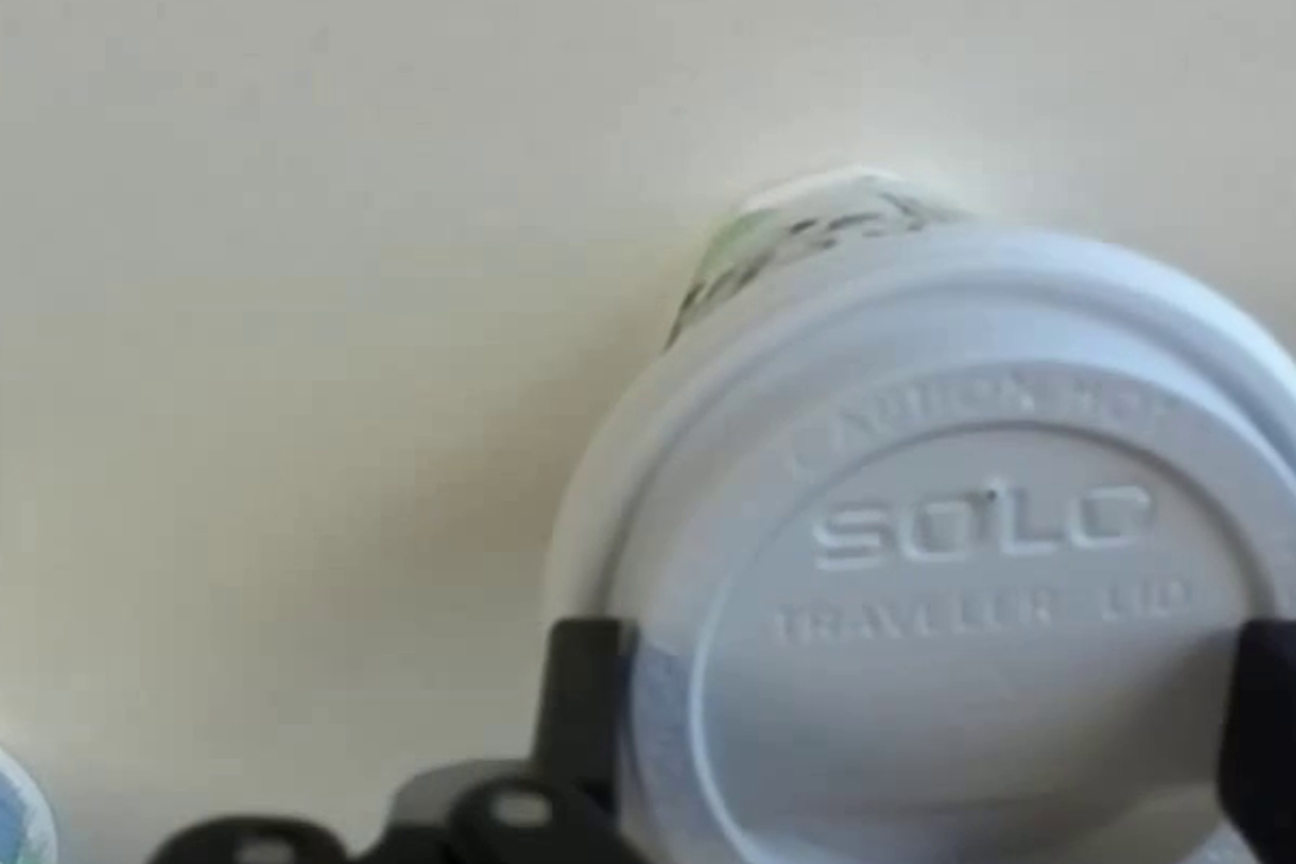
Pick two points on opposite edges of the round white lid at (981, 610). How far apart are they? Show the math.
Actual size ≈ 7.3 cm
Edge pixels: (618, 402), (1217, 745)
Apparent size = √((1217 - 618)² + (745 - 402)²) = 690 px
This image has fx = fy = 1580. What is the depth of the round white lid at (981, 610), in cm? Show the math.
Depth = focal length × actual size / apparent size = 1580 × 7.3 / 690 = 16.7 cm
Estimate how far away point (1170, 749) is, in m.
0.167
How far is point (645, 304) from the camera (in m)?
0.288
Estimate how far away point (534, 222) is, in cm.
28.2
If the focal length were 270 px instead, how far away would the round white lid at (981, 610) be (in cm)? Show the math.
Depth = focal length × actual size / apparent size = 270 × 7.3 / 690 = 2.9 cm
